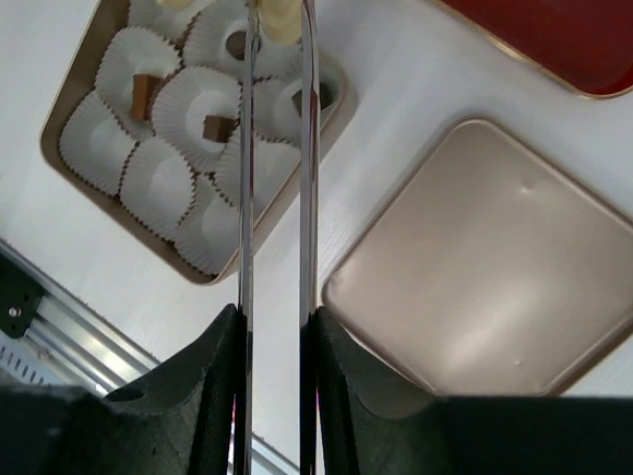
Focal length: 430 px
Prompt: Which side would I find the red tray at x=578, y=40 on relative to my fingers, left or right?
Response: right

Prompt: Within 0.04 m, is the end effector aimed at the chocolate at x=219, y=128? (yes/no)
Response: no

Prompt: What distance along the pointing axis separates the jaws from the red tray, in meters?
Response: 0.200 m

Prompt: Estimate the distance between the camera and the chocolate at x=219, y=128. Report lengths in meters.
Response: 0.320 m

